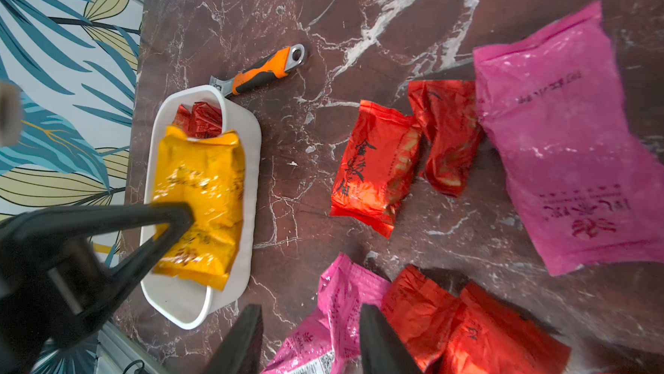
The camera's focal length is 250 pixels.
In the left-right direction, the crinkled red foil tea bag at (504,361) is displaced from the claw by 11 cm right.
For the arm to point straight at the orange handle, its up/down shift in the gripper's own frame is 6 cm up.
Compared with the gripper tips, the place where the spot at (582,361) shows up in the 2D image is lower.
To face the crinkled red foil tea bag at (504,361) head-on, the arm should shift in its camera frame down.
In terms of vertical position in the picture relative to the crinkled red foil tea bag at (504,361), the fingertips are further up.
